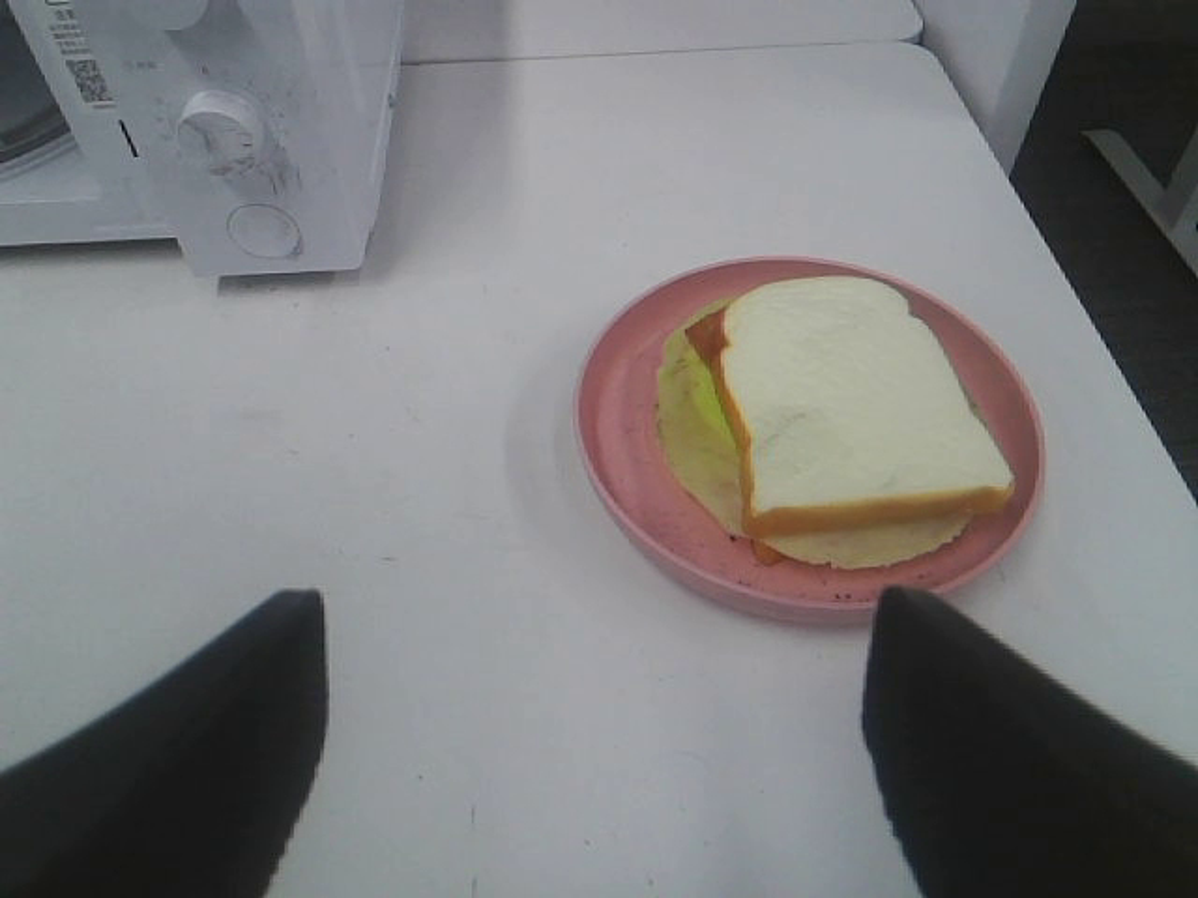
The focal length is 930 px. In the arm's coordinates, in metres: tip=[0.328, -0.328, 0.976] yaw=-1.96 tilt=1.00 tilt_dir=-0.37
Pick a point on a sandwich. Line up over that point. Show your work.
Sandwich: pixel (843, 421)
Spot straight below the gripper: below the picture
Gap right in the picture ≈ 0.105 m
Gap up in the picture ≈ 0.190 m
Picture right, in the arm's axes = (cos(yaw), sin(yaw)) = (cos(-1.96), sin(-1.96)) = (-0.379, -0.925)
Picture up, in the arm's axes = (-sin(yaw), cos(yaw)) = (0.925, -0.379)
Move = gap right × picture right + gap up × picture up = 0.105 × (-0.379, -0.925) + 0.190 × (0.925, -0.379) = (0.136, -0.169) m
New position = tip + move = (0.328, -0.328) + (0.136, -0.169) = (0.464, -0.497) m
Distance to move = √(0.136² + (-0.169)²) = 0.217 m
Lined up to begin with (within 0.02 m)? 0.217 ≥ 0.02, so no
